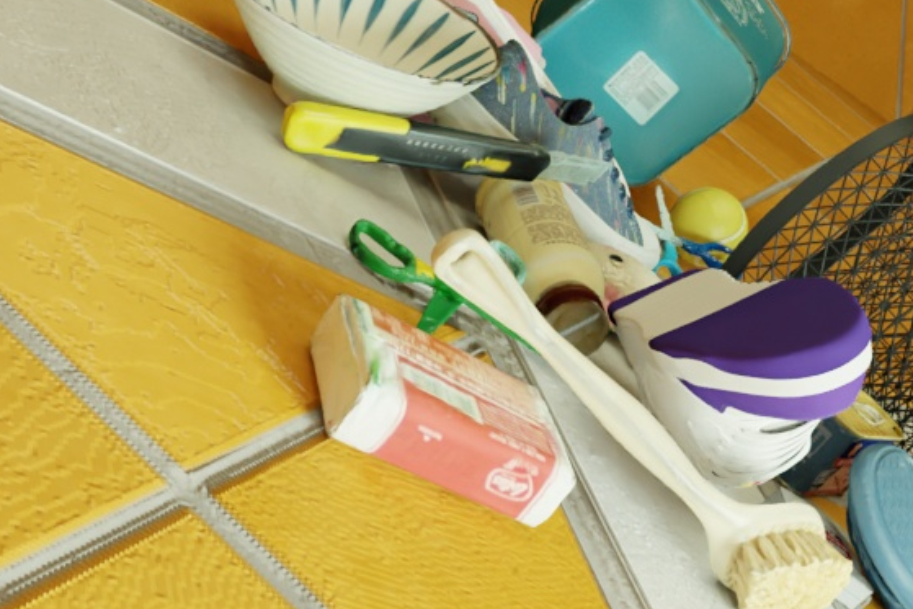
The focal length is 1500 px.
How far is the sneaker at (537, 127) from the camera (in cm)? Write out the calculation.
Edge pixels: (456, 100), (660, 257)
Actual span across the line of sight ≈ 17.4 cm
Span in the image = √((660 - 456)² + (257 - 100)²) = 257 px
Depth = focal length × actual span / span in the image = 1500 × 17.4 / 257 = 101.6 cm
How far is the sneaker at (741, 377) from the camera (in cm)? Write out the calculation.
Edge pixels: (613, 327), (871, 327)
Actual span across the line of sight ≈ 13.4 cm
Span in the image = 871 - 613 = 258 px
Depth = focal length × actual span / span in the image = 1500 × 13.4 / 258 = 77.9 cm
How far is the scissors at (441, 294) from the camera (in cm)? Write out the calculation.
Edge pixels: (346, 238), (522, 272)
Actual span across the line of sight ≈ 9.5 cm
Span in the image = √((522 - 346)² + (272 - 238)²) = 179 px
Depth = focal length × actual span / span in the image = 1500 × 9.5 / 179 = 79.6 cm
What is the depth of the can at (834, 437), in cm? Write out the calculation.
Edge pixels: (793, 491), (885, 409)
Actual span across the line of sight ≈ 7.9 cm
Span in the image = √((885 - 793)² + (491 - 409)²) = 123 px
Depth = focal length × actual span / span in the image = 1500 × 7.9 / 123 = 96.3 cm
